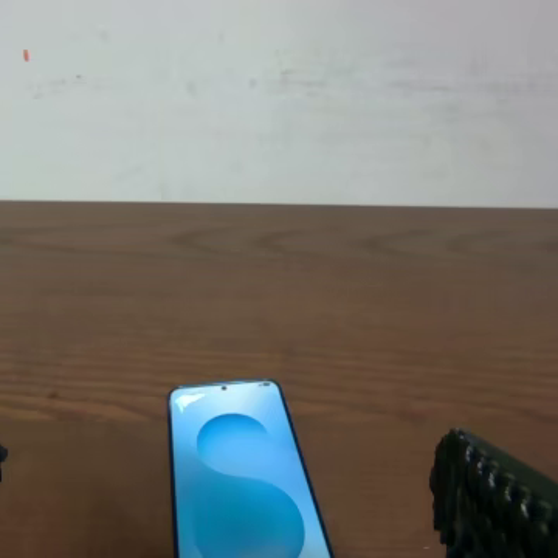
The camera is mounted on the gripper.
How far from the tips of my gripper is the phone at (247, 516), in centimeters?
18.3 cm

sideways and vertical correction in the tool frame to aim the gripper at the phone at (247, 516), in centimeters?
right 1.7 cm and down 14.9 cm

